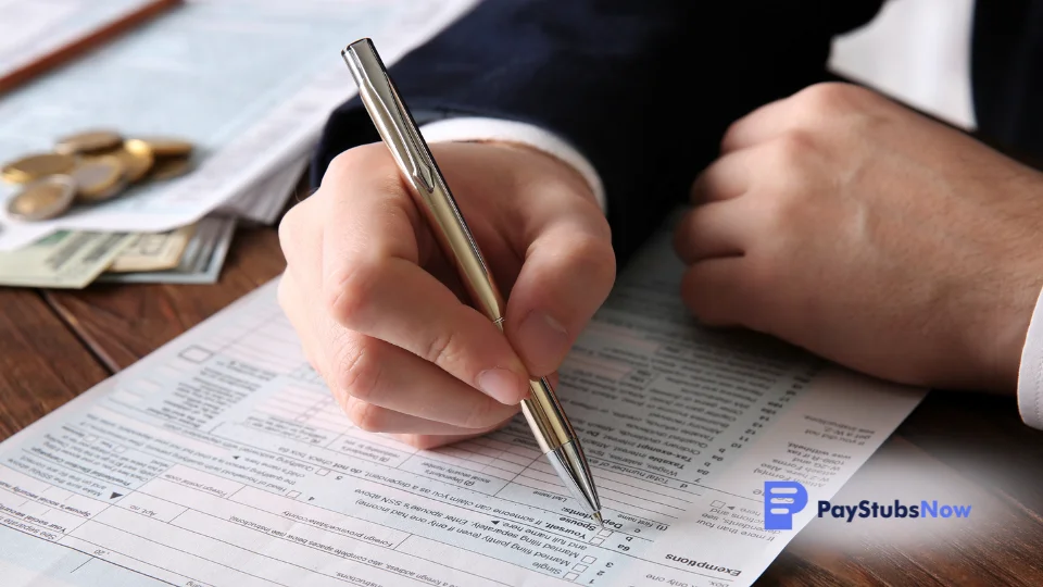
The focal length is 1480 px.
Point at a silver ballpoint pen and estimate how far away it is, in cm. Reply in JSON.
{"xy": [465, 258], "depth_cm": 34.5}
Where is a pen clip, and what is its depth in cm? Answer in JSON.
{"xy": [390, 111], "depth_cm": 34.2}
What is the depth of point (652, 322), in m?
0.42
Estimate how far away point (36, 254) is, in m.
0.47
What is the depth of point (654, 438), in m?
0.38
